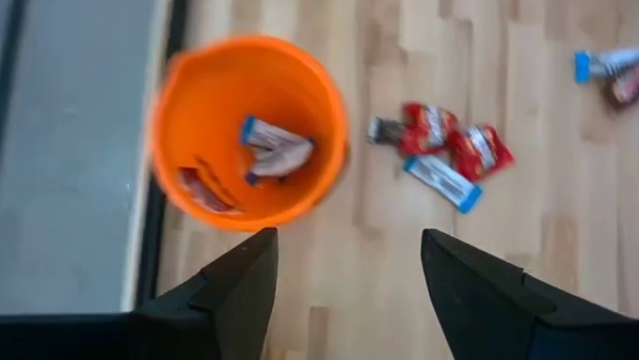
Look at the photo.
depth from camera for point (329, 286)
Answer: ~40.5 cm
How far does the camera sit from point (605, 292)?
Answer: ~39.1 cm
Point (291, 18) is how far from point (329, 286)?
Answer: ~33.4 cm
Not the pixel distance, the real one: how far is point (26, 113) from point (333, 241)?
Answer: ~150.3 cm
point (26, 113) vs point (333, 241), which is further away
Answer: point (26, 113)
Less than 70 cm between the lens and point (314, 65)?
Answer: yes
